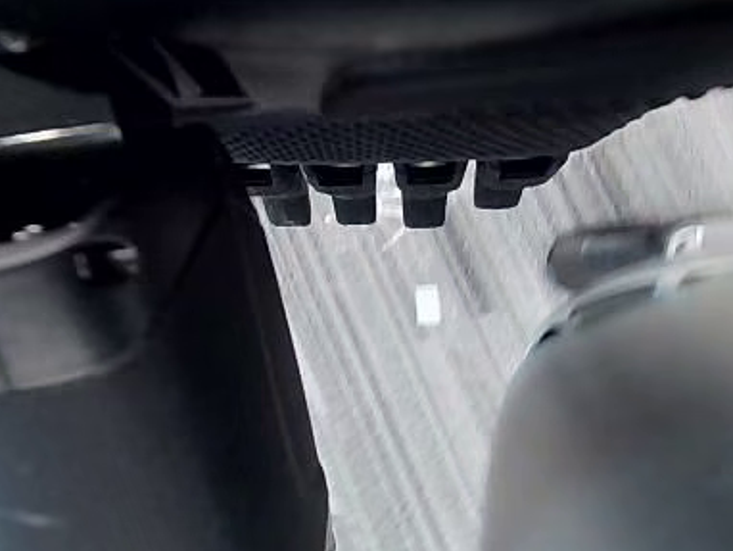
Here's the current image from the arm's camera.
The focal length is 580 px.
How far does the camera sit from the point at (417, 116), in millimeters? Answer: Approximately 70 mm
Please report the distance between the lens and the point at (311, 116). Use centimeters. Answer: Approximately 6.8 cm
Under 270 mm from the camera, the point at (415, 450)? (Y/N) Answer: N
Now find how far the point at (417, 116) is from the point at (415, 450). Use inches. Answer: Approximately 22.7 in
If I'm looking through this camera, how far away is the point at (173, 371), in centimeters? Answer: Approximately 5.1 cm
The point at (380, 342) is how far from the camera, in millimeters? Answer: Approximately 627 mm
